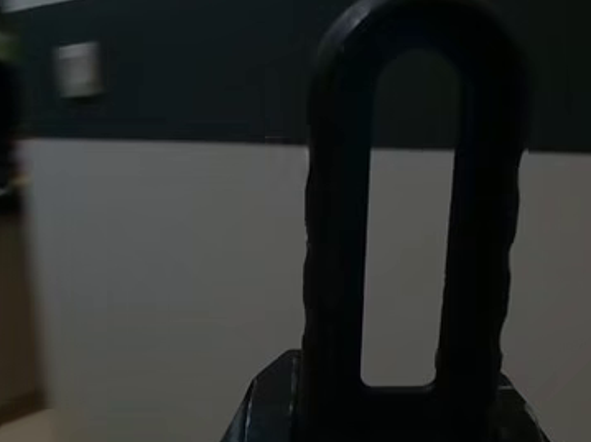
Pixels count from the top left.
depth reading for the point at (310, 340) (mm): 74
camera range to the point at (349, 110) (mm): 70
estimated 3D distance, the point at (321, 193) to the point at (384, 35) (mm): 17
range to the point at (470, 237) (mm): 73
the point at (384, 35) distance from lens (mm): 69
